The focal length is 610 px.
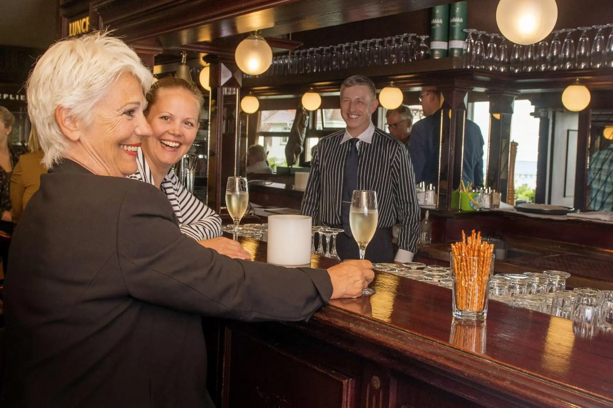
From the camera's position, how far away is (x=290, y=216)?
6.54ft

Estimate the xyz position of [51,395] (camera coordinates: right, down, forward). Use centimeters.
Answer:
(-58, 43, 137)

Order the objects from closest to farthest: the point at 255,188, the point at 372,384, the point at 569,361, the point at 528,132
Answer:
the point at 569,361 < the point at 372,384 < the point at 255,188 < the point at 528,132

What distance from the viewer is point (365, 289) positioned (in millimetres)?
1753

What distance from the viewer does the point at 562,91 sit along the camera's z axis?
7953mm

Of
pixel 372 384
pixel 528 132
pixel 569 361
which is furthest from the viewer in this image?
pixel 528 132

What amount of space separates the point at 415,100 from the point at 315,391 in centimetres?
846

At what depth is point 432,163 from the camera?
644 centimetres

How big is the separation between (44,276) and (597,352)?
1179mm

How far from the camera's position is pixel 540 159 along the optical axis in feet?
30.1

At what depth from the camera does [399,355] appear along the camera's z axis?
1.35 meters

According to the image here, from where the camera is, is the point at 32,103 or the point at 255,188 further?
the point at 255,188

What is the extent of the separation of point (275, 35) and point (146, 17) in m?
0.80

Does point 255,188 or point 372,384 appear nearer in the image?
point 372,384

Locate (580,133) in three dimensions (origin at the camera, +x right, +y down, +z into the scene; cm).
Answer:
(372, -96, 824)

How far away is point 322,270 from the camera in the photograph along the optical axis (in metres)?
1.59

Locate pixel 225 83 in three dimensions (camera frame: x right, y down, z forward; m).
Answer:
(-0.66, -0.98, 4.91)

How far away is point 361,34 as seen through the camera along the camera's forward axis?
796cm

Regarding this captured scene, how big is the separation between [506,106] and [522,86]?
1.07 feet

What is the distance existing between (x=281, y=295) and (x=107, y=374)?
0.44 meters

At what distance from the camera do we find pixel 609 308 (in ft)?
5.14

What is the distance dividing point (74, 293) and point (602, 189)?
8178mm
